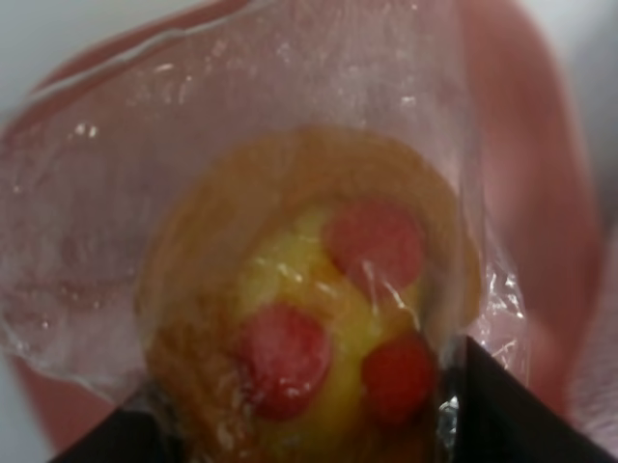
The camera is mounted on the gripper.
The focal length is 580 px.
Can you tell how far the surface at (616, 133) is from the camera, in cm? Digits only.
17
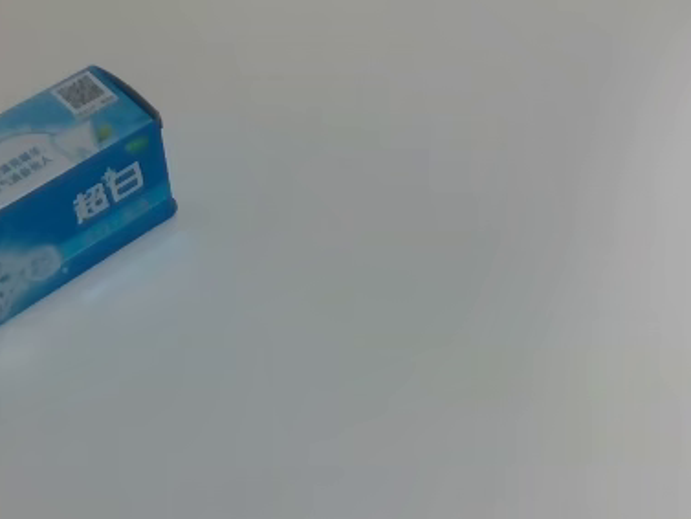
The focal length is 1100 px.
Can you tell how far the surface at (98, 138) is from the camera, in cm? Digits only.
43
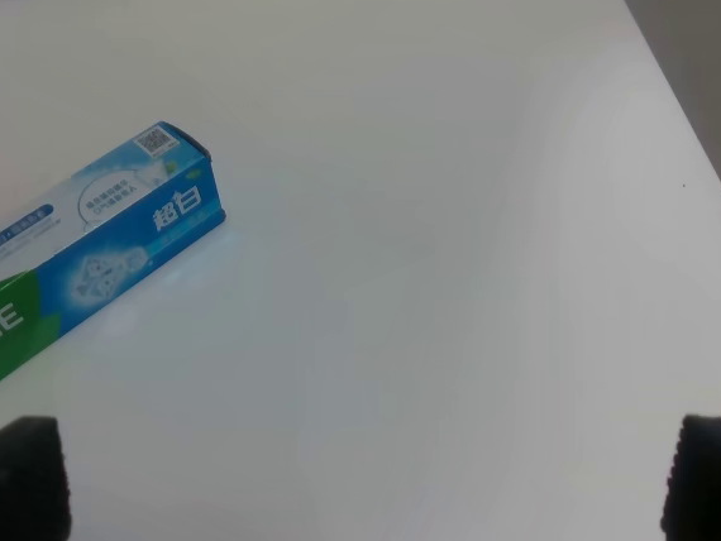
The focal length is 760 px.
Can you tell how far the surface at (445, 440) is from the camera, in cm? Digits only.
38
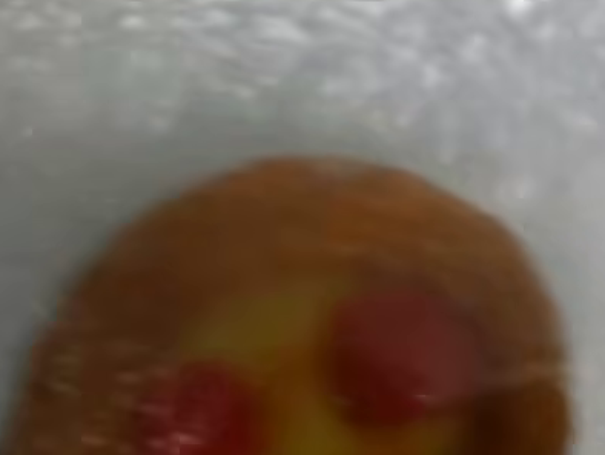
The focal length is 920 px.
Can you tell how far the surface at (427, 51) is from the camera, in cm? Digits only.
15
